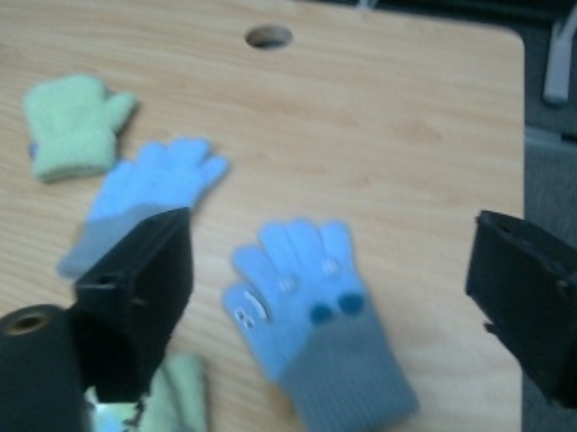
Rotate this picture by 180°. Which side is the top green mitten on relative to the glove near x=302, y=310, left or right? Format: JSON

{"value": "right"}

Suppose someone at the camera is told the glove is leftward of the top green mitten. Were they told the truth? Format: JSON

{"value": "no"}

